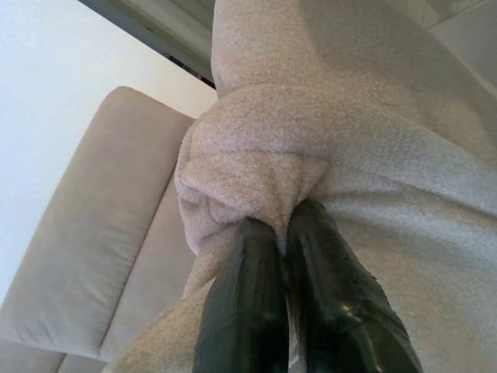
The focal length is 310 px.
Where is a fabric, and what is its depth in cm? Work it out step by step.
Location: (60, 302)
Edge pixels: (44, 348), (145, 96)
Apparent size = sqrt((145 - 44)**2 + (348 - 96)**2) = 271 px
True size ~ 59.7 cm
Depth = focal length * true size / apparent size = 310 * 59.7 / 271 = 68.3 cm
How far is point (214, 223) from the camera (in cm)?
10.1
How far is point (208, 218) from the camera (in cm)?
10.2
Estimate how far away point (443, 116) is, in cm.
12.1
